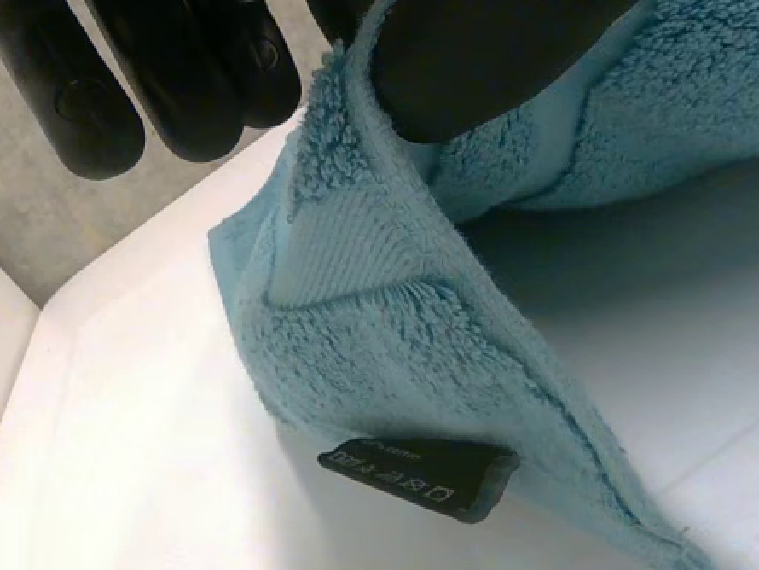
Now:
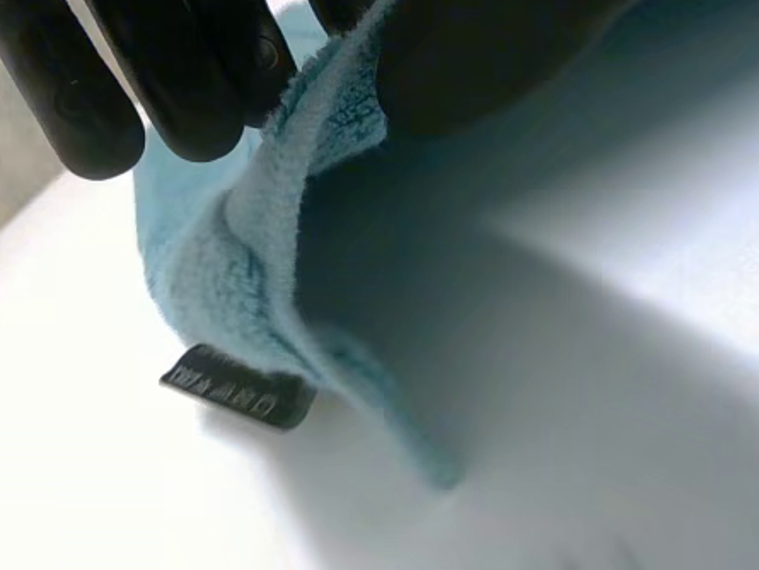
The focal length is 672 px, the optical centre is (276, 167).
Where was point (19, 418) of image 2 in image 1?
[111, 447]
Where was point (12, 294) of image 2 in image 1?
[105, 325]
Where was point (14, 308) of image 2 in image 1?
[107, 339]
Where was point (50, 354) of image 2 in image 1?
[142, 390]
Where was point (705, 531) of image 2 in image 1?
out of view
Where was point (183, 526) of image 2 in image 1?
out of view
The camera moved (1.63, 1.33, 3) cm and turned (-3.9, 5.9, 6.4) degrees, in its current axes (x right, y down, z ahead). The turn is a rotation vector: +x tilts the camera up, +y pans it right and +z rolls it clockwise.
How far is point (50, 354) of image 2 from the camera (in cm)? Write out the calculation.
In image 1: (142, 390)
Lens distortion: small
Without the rotation = (142, 390) rotated by (3.9, -5.9, -6.4) degrees = (96, 362)
Parallax in x = 96 - 50 = 46 px
Pixels from centre = 96 - 276 = -180 px
Depth = (focal length · move right - pixels from centre · move ahead) / parallax = (672 · 1.63 - (-180) · 3) / 46 = (1095.36 - (-540)) / 46 = 1635.36 / 46 = 35.6 cm
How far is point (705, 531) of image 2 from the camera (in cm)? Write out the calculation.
In image 1: out of view, so can't triangulate
Depth ≈ 11.5 cm
